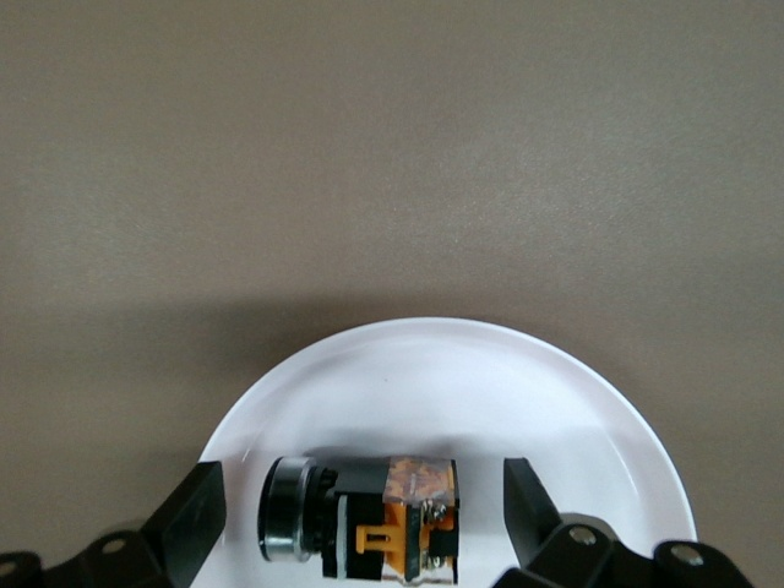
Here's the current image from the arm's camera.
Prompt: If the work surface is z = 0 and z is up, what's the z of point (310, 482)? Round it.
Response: 3 cm

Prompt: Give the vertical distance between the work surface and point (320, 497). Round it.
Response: 4 cm

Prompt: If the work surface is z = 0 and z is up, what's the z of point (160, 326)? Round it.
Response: 0 cm

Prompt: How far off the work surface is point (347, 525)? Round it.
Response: 4 cm

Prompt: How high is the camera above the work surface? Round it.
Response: 18 cm

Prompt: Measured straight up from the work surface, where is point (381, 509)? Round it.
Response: 4 cm

